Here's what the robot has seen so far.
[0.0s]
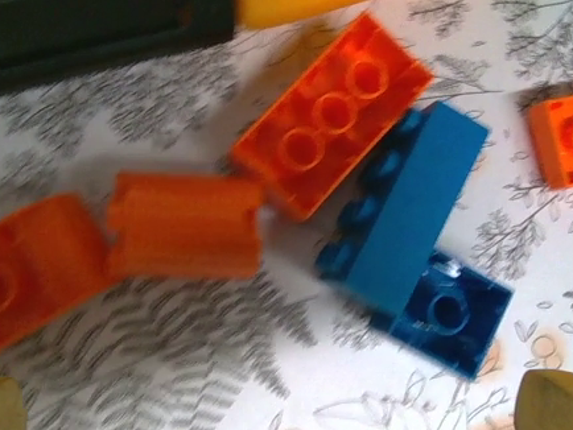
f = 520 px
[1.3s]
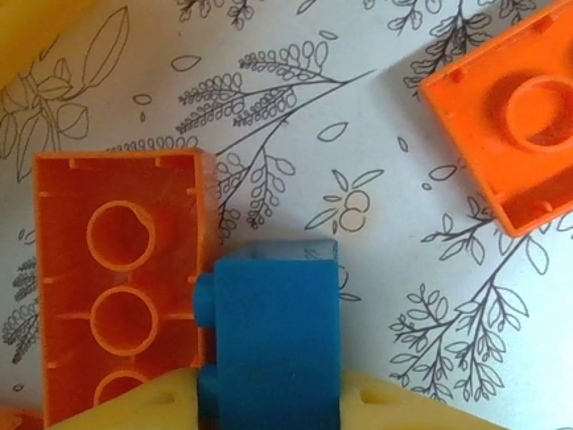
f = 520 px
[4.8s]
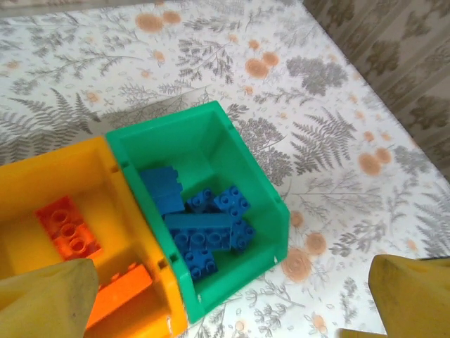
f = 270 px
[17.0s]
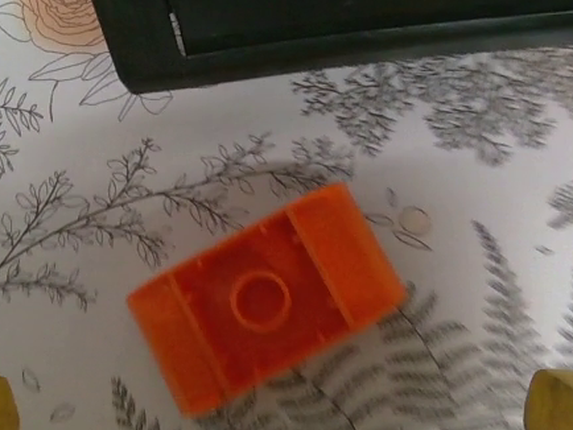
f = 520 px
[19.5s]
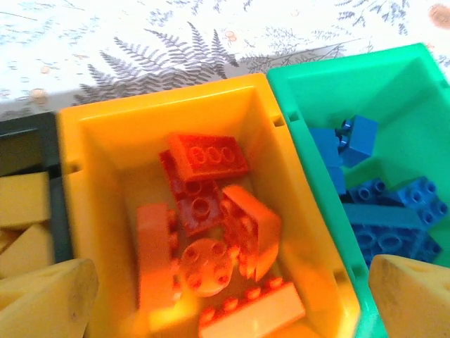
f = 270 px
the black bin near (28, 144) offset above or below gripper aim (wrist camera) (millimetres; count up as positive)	19
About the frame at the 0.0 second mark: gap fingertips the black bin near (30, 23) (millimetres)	111
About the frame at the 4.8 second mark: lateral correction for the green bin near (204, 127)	left
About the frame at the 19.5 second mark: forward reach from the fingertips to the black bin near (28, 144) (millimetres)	71
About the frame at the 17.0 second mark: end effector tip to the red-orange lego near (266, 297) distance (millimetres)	26
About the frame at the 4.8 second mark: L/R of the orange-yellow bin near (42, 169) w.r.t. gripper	left
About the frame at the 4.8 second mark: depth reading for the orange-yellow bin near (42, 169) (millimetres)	217
